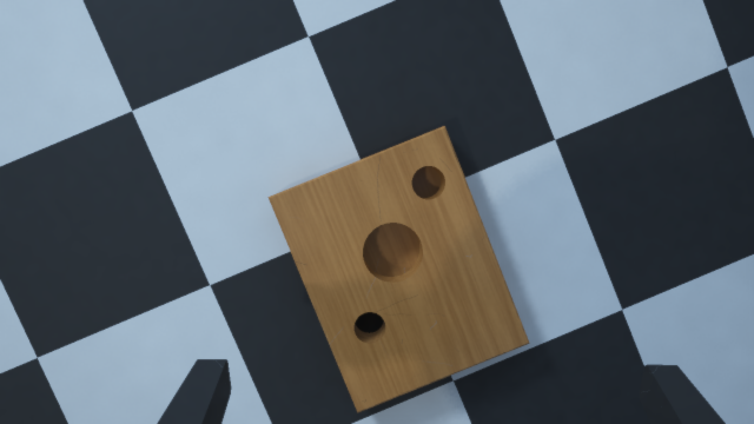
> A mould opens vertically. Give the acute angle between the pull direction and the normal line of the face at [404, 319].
0°
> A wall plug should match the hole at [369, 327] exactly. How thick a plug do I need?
0.8 centimeters
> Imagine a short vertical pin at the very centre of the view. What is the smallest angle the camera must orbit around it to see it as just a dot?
4°
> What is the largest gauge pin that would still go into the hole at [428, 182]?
0.9 centimeters
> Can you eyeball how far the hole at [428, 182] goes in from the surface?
1.0 centimeters
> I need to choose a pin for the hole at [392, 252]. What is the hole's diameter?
1.6 centimeters
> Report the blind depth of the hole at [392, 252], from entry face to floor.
0.9 centimeters
